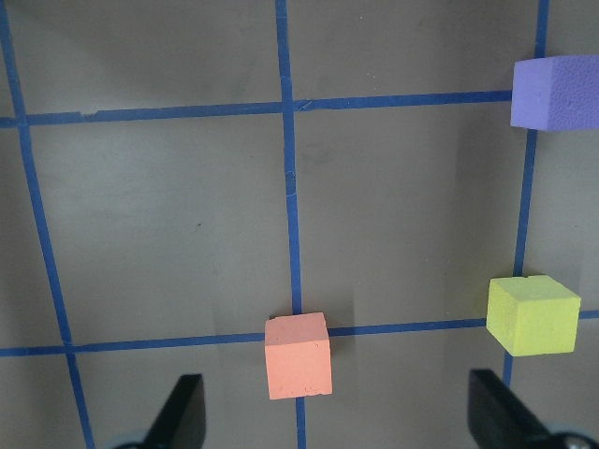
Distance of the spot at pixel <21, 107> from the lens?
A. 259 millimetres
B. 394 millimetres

B

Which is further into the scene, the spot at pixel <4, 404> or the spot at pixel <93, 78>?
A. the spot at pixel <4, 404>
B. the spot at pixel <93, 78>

A

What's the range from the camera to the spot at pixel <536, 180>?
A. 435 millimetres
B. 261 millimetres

A

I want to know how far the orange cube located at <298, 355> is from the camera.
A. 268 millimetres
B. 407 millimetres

B

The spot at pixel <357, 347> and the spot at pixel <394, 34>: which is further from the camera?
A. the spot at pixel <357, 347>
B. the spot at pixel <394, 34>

A

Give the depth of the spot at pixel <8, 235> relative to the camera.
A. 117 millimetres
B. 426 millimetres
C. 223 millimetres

B

